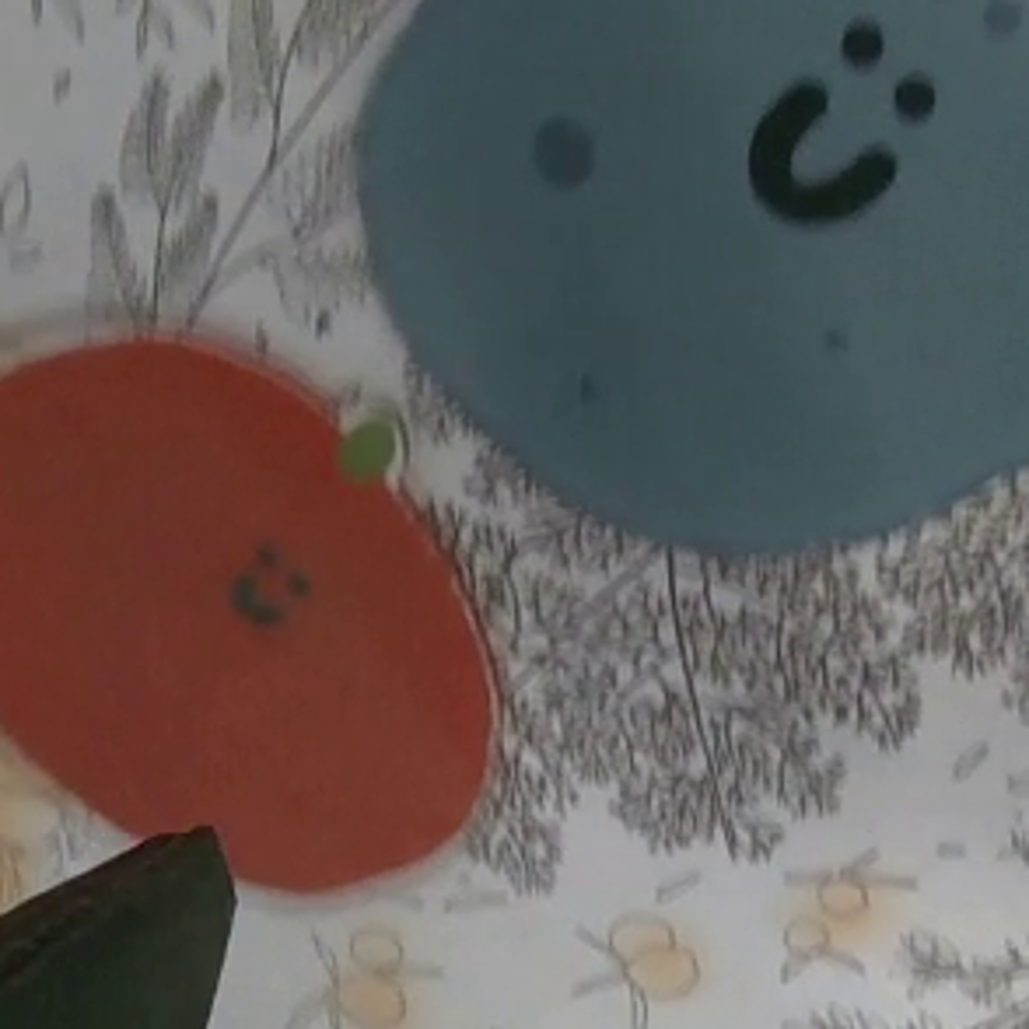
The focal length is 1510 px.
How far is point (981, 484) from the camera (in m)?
0.175
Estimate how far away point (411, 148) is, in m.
0.166
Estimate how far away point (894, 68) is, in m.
0.154
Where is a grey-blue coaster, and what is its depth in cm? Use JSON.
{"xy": [782, 173], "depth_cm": 16.1}
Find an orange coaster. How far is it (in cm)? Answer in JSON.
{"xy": [208, 628], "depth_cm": 20.2}
